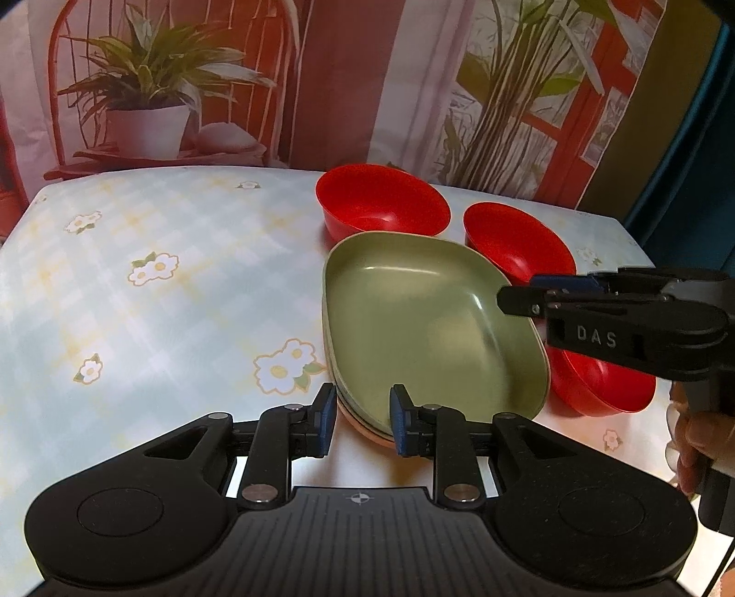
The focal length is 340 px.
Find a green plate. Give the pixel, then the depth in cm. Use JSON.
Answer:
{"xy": [428, 329], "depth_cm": 20.2}

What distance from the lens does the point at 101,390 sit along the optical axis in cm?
17.5

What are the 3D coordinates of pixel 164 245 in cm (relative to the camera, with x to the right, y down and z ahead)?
(-17.4, -5.6, 26.8)

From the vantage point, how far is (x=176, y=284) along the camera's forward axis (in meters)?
0.243

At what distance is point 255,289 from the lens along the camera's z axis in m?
0.254

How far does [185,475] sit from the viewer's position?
60 mm

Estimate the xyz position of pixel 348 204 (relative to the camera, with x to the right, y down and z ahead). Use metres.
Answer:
(-0.009, -0.097, 0.309)

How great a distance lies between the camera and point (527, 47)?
12.34 inches

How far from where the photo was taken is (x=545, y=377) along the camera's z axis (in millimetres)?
171

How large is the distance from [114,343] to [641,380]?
0.413m

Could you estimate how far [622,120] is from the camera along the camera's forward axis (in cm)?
37.7

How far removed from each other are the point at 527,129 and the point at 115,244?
54.3 cm

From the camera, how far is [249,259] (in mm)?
273

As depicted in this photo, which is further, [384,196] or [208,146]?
[208,146]

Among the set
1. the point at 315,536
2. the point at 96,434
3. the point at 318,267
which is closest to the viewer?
the point at 315,536

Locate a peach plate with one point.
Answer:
(368, 430)

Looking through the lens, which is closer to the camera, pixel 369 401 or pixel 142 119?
pixel 369 401

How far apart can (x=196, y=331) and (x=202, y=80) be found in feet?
1.140

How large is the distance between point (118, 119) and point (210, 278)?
1.176 ft

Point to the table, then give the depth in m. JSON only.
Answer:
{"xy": [151, 293], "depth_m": 0.233}
